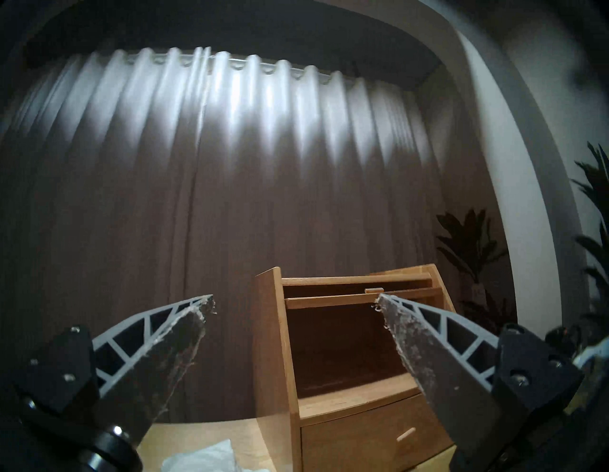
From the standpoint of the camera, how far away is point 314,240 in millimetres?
1390

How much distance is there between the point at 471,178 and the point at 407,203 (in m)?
0.567

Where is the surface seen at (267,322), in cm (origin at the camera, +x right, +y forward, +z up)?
(-6.7, 45.8, -17.7)

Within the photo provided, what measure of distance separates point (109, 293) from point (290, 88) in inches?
68.53

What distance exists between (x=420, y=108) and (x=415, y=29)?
113.5cm

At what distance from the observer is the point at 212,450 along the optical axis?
13.66 inches

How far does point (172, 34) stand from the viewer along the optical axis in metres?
1.510

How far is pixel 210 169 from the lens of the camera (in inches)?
51.36

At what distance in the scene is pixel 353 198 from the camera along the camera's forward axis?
1.524 meters

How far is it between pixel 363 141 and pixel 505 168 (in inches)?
40.10

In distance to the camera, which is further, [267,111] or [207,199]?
[267,111]

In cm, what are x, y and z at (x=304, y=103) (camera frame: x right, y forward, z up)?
(2.8, 165.4, 97.1)

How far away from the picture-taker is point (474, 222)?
1.299 metres

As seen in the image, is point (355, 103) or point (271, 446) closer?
point (271, 446)

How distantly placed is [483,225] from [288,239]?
4.359 feet

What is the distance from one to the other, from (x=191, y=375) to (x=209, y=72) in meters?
1.883

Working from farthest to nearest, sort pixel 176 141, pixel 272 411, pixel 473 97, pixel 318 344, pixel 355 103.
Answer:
1. pixel 355 103
2. pixel 176 141
3. pixel 473 97
4. pixel 318 344
5. pixel 272 411

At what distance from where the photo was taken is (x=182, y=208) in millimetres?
1182

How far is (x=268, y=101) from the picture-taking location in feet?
5.157

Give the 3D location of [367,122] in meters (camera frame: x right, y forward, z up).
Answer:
(0.524, 1.729, 0.867)

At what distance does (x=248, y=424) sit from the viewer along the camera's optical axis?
1.769 ft

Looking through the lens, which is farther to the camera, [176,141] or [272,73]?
[272,73]

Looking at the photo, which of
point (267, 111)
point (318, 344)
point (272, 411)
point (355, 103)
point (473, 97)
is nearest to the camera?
point (272, 411)
